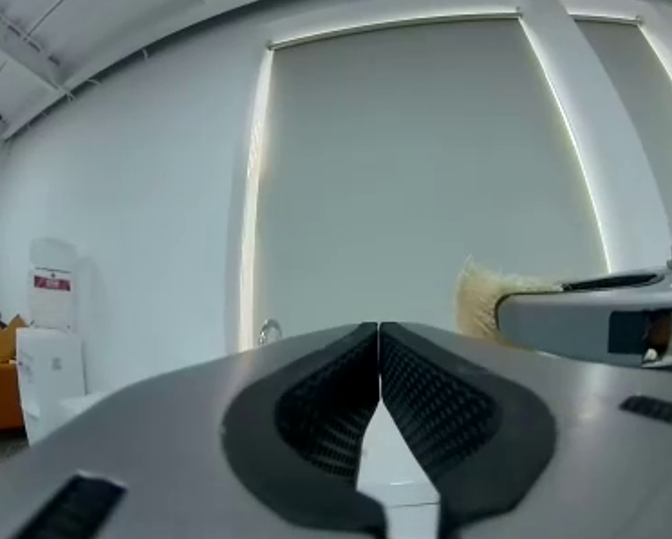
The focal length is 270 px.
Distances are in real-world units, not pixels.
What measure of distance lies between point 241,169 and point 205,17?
45.20 inches

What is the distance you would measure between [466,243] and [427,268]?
0.617 feet

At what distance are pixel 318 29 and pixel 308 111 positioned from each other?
612mm

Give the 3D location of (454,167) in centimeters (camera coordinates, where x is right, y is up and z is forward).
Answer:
(50.0, 41.8, 101.8)

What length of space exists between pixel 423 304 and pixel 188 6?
217.8 cm

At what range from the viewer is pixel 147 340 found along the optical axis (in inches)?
45.80

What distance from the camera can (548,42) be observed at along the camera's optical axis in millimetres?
807

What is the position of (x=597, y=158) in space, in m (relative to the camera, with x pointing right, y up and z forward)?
(1.109, 0.404, 0.774)

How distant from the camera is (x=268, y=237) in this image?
120.3cm

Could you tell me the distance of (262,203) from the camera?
1.228 m

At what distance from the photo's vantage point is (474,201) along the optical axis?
989mm

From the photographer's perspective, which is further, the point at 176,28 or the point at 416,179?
the point at 176,28

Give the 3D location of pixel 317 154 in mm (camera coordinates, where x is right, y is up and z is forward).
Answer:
(-99, 524, 1184)

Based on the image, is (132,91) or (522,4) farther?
(132,91)

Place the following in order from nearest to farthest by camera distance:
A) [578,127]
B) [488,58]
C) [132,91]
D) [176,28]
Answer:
[578,127]
[488,58]
[176,28]
[132,91]

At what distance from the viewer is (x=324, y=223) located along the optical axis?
1142 millimetres

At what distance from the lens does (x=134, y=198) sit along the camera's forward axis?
50.56 inches

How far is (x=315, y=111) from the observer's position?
1.211 m

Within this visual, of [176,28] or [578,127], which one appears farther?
[176,28]

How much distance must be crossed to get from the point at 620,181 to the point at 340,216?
120.5cm

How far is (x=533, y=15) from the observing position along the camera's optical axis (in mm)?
812

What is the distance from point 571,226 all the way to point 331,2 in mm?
1727

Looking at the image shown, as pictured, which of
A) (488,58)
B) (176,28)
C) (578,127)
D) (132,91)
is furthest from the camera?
(132,91)
